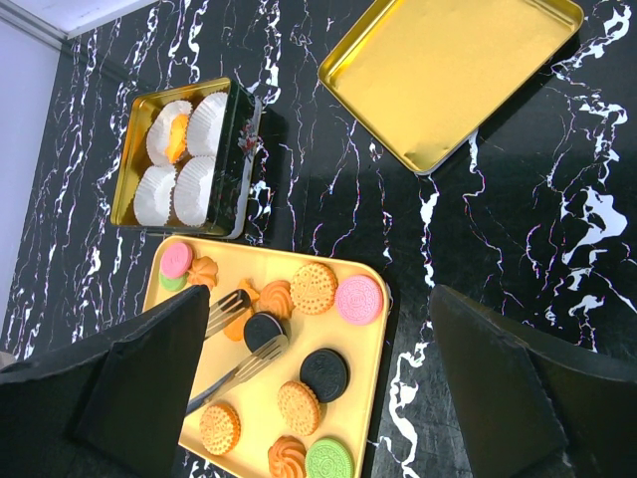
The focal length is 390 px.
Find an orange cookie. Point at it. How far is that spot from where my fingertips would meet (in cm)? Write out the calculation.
Where the fingertips would meet: pixel (317, 294), depth: about 14.9 cm
Orange cookie: pixel (297, 402), depth: about 34.1 cm
Forward = object depth - fingertip depth = 34.1 - 14.9 = 19.2 cm
Right of the fingertips: about -2.1 cm
Down from the fingertips: about 12.1 cm
Distance = sqrt(forward^2 + right^2 + down^2) = sqrt(19.2^2 + (-2.1)^2 + 12.1^2) = 22.8 cm
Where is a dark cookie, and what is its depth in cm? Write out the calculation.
Position in the image: (323, 368)
Edges: (310, 355), (342, 393)
Apparent size = sqrt((342 - 310)^2 + (393 - 355)^2) = 50 px
True size: about 4.3 cm
Depth = focal length * true size / apparent size = 390 * 4.3 / 50 = 33.5 cm
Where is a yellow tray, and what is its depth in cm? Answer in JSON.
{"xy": [359, 344], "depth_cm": 34.4}
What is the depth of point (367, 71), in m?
0.390
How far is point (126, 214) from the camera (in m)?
0.487
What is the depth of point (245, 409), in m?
0.391
